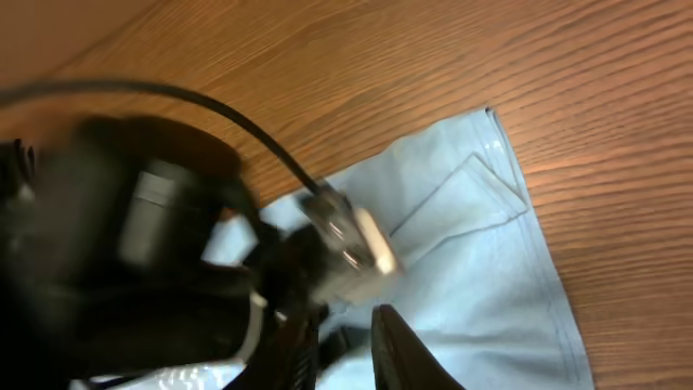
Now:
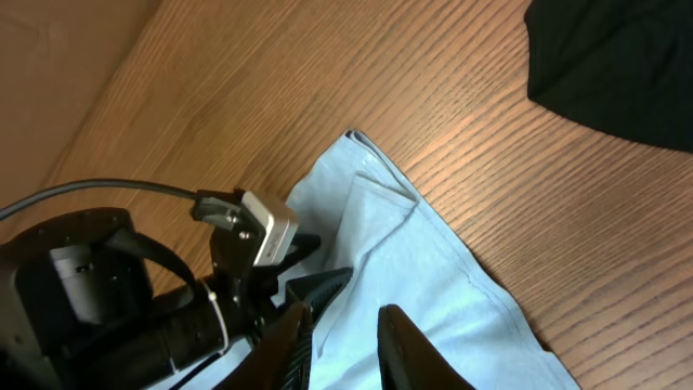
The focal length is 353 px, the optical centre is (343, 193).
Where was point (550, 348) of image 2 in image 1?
out of view
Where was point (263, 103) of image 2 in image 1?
[399, 40]
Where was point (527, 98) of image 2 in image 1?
out of view
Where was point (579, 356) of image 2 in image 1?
out of view
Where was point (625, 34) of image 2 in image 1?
out of view
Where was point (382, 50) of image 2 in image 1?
[562, 38]
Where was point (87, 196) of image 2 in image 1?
[164, 58]
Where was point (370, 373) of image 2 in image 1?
hidden
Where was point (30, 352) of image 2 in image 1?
moved
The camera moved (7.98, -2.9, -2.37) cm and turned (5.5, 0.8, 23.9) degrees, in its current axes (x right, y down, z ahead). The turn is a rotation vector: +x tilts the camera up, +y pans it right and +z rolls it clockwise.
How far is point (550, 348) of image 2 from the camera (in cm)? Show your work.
Same point in image 1: out of view, so can't triangulate
Estimated depth ≈ 27.9 cm
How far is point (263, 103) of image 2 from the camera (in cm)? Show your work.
Same point in image 1: (399, 40)
Lens distortion: small
Without the rotation = (399, 40) rotated by (-5.5, -0.8, -23.9) degrees = (335, 70)
Shift in x = 335 - 263 = 72 px
Pixels from centre = 335 - 343 = -8 px
Depth = (focal length × move right - pixels from centre × move ahead) / shift = (353 × 7.98 - (-8) × (-2.37)) / 72 = (2816.94 - 18.96) / 72 = 2797.98 / 72 = 38.9 cm
